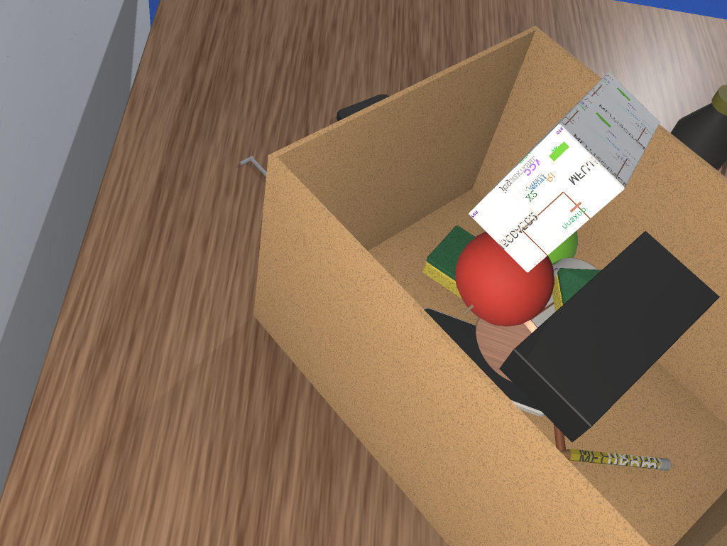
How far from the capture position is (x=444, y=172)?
2.713ft

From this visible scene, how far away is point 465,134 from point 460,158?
0.131 ft

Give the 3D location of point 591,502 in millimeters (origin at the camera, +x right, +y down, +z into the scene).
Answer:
(136, 137, 488)

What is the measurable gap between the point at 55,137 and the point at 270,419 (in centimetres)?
38.5

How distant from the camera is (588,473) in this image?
0.732 metres

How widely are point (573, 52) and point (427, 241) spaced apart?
40.7 centimetres

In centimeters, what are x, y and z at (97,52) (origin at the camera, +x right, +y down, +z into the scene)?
(-31.7, -26.2, 97.6)

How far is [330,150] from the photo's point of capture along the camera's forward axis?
2.117 feet

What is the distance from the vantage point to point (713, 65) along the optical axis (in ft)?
3.678

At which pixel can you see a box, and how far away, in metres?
(568, 174), 0.537 metres

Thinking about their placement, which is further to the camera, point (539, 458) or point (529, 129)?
point (529, 129)

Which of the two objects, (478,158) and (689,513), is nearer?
(689,513)

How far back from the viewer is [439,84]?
0.689m

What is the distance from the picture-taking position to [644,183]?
72.4cm

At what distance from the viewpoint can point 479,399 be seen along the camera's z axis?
0.532m

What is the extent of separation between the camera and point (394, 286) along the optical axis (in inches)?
21.63

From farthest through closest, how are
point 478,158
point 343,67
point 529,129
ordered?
point 343,67
point 478,158
point 529,129

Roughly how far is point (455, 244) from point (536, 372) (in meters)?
0.289
